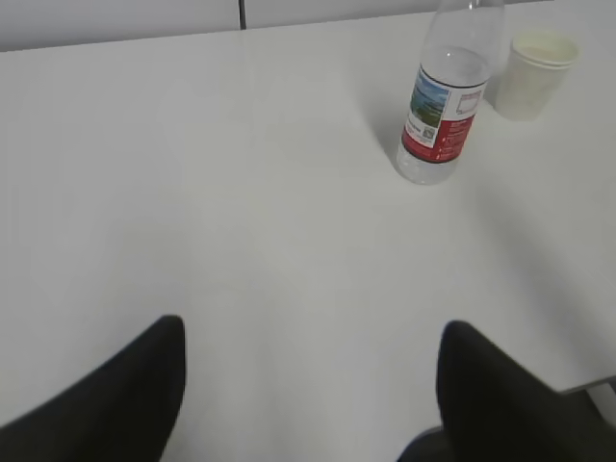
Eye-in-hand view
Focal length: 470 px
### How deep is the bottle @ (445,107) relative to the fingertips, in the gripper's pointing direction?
around 0.315 m

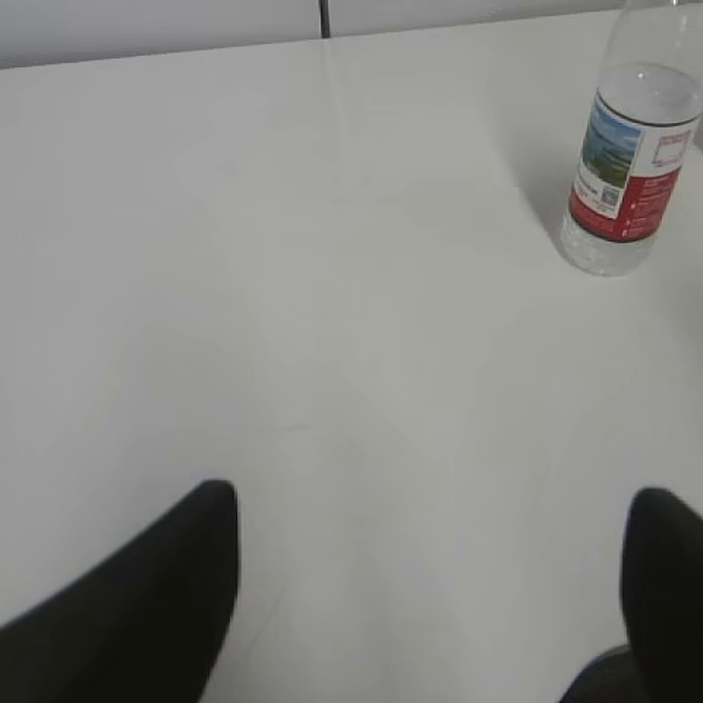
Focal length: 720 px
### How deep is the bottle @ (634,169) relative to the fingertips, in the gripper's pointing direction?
around 0.317 m

